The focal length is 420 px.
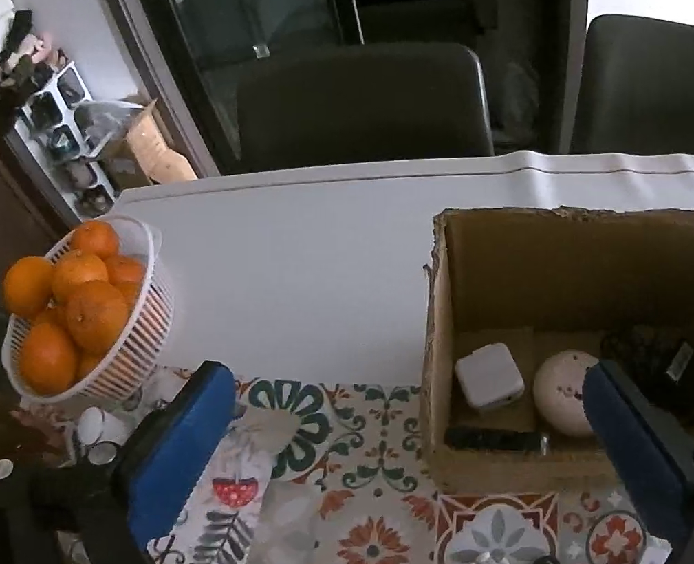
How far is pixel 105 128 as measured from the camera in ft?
4.533

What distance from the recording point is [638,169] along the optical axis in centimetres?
41.7

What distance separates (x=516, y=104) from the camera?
1.459 meters

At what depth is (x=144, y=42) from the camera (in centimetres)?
126.4

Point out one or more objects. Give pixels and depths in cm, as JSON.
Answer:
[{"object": "white basket", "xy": [132, 370], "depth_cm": 39.3}, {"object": "open cardboard box", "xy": [579, 253], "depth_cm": 24.9}, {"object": "white square adapter", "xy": [488, 375], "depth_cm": 29.6}, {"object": "patterned cloth", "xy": [373, 542], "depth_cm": 28.3}, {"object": "white table", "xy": [304, 246], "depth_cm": 47.8}]

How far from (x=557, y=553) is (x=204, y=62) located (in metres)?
1.738

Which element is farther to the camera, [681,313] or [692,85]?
[692,85]

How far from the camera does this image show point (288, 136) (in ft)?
1.935

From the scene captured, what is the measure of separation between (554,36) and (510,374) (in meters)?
1.326

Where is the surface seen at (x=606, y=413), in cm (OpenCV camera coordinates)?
(6.3, 3.5, 8.8)

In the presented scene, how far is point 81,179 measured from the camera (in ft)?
5.061

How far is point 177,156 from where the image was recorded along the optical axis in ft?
5.407

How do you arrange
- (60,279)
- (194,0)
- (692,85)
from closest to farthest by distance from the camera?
(60,279), (692,85), (194,0)

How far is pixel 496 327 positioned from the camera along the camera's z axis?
0.343m

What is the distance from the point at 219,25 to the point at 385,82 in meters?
1.148

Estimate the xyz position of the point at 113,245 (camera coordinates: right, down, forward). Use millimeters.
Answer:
(-299, -39, 477)

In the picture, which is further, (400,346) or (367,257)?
(367,257)

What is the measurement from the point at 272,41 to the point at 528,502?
152.6 centimetres
